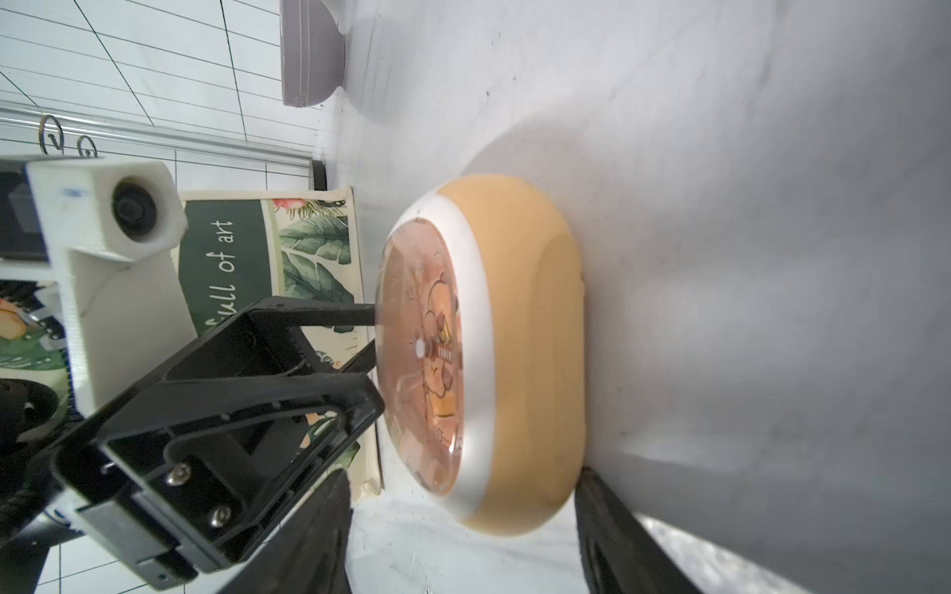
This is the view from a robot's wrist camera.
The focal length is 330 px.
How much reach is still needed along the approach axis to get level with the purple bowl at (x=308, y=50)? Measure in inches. about 14.1 in
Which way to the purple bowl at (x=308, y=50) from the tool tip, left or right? left
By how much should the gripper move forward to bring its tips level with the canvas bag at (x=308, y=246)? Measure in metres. about 0.256 m
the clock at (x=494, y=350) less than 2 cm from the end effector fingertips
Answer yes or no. no
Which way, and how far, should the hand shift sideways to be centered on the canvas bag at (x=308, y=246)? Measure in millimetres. 159 mm to the left
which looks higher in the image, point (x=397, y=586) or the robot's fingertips the robot's fingertips
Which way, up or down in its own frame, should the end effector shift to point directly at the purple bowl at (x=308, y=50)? up
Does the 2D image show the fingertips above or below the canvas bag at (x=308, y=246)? below
